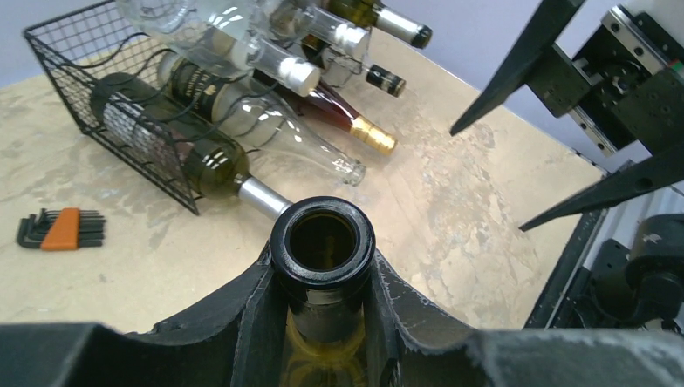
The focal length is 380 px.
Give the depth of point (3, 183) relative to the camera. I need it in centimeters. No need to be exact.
It's about 43 cm away.
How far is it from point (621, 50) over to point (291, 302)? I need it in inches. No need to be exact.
I'd say 10 in.
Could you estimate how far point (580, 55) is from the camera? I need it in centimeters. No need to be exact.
The depth is 25 cm.
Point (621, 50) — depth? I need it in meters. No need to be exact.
0.23 m from the camera.
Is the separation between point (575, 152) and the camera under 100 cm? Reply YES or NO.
YES
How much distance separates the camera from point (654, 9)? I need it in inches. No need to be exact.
About 8 in from the camera.
